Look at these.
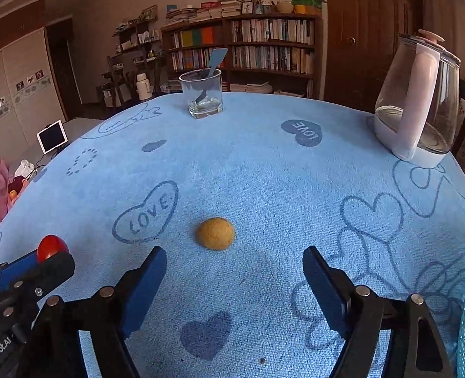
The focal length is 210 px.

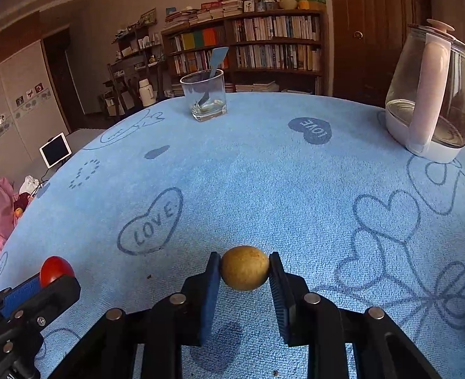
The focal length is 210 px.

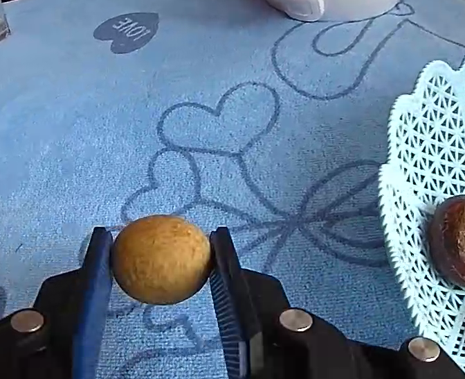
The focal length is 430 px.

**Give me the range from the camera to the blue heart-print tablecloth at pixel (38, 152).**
The depth is 25.1 cm.

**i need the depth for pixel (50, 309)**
It's about 8.4 cm away.

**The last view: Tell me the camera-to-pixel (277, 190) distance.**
Depth: 21.5 cm.

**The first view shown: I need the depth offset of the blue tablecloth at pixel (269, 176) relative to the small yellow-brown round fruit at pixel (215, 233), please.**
Roughly 6.7 cm.

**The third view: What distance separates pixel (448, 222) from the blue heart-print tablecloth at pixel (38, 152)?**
Approximately 23.5 cm.

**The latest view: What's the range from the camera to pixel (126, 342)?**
16.7 cm or so.

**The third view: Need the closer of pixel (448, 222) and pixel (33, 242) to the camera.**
Pixel (448, 222) is closest.

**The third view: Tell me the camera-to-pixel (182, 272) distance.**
Depth: 11.0 cm.

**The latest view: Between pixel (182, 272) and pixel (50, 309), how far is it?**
Looks like 3.7 cm.

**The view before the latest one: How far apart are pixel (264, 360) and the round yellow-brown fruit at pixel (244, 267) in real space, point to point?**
Just about 6.2 cm.

